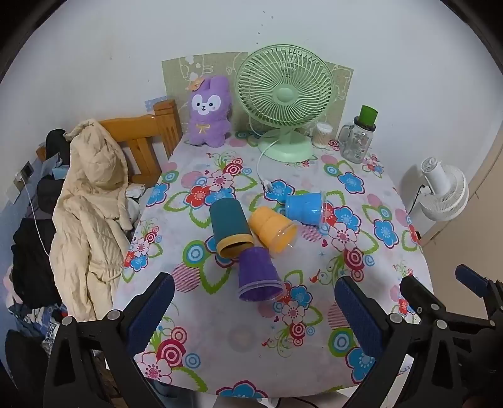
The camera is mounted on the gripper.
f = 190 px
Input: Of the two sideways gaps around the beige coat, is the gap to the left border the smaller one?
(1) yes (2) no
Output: 1
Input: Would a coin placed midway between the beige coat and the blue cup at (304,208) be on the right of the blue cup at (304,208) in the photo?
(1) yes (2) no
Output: 2
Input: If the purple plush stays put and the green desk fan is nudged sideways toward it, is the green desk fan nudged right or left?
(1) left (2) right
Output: 1
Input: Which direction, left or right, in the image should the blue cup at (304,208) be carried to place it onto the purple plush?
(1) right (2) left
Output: 2
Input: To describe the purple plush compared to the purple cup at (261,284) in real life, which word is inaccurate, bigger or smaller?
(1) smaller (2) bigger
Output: 1
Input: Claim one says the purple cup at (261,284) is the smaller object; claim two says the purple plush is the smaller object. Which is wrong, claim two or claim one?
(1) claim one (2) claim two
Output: 2
